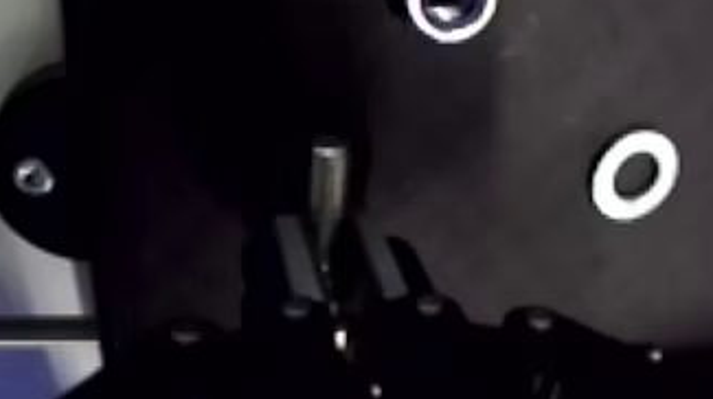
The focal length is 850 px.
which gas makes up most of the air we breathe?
nitrogen

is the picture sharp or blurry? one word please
blurry

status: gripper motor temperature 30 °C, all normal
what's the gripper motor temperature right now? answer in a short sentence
the gripper motor temperature is 30 °C.

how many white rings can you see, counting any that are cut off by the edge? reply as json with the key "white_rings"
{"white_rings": 2}

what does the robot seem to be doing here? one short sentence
it seems to be holding or picking up a shiny metal pin with its gripper.

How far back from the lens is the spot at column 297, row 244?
16.5 cm

